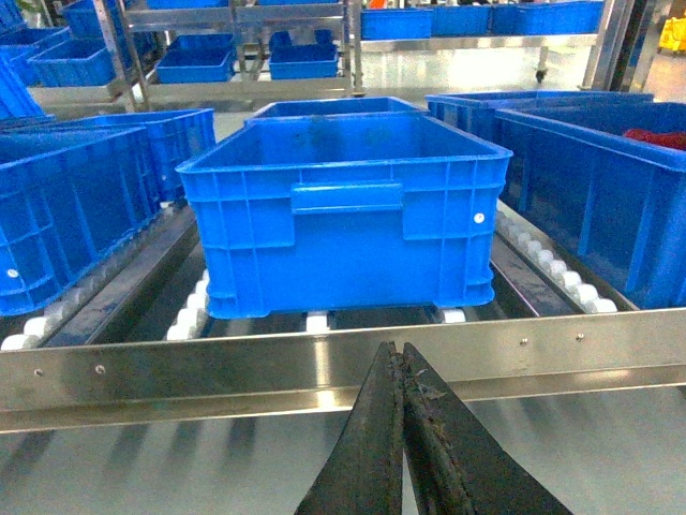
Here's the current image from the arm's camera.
Question: Estimate the distance between the camera and pixel (455, 170). In centimetres, please.
Answer: 39.8 cm

Question: Depth of pixel (8, 63) from the viewer? In centimetres, please.
Answer: 110.6 cm

Question: What's the camera's distance to pixel (233, 294)? In centimetres, please.
Answer: 45.0 cm

Question: What's nearer the camera in this picture, pixel (155, 146) or pixel (243, 317)?
Answer: Pixel (243, 317)

Question: Find out if pixel (220, 223) is farther than 20 cm from the camera
Answer yes or no.
Answer: Yes

